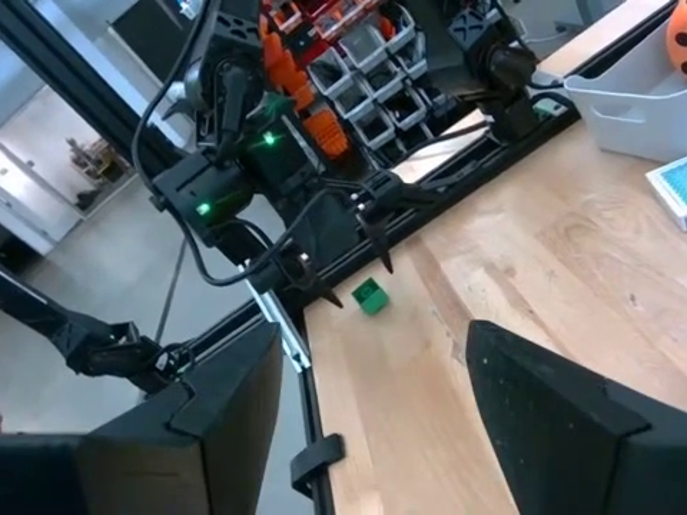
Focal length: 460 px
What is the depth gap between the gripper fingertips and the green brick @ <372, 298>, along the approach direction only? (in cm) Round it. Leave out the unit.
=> 37
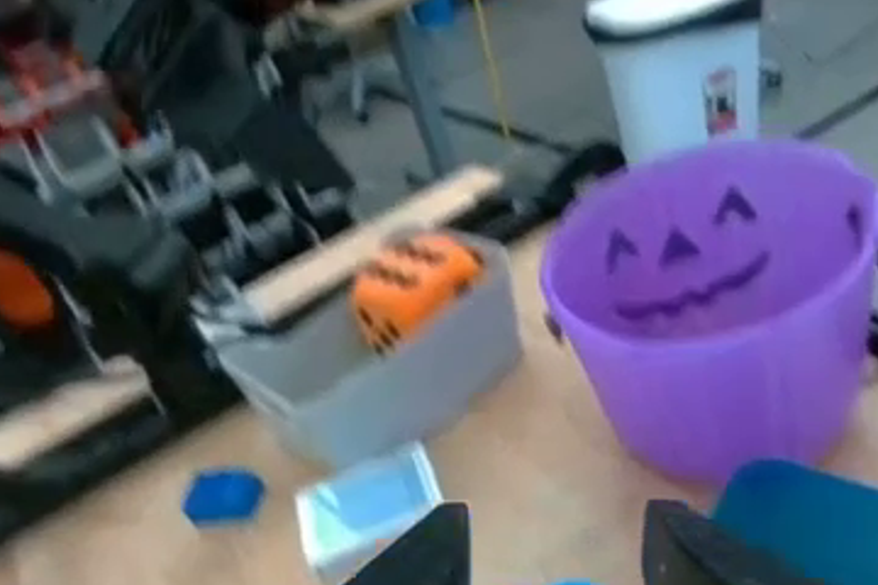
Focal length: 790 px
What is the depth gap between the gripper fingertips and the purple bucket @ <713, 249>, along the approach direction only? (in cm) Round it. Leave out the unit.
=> 41
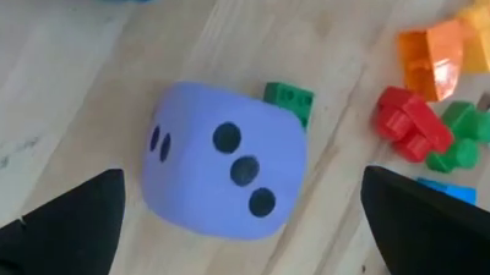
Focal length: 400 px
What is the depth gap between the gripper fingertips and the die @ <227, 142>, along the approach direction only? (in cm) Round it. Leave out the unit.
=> 9
